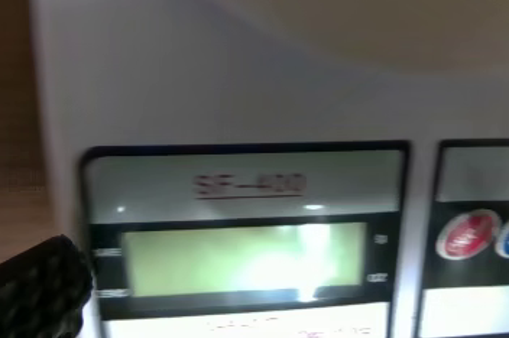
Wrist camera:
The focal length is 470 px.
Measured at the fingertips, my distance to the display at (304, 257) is 1 centimeter.
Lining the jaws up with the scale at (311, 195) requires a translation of 0 centimeters to the right and 1 centimeter up.
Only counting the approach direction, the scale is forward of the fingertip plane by 1 centimeter.
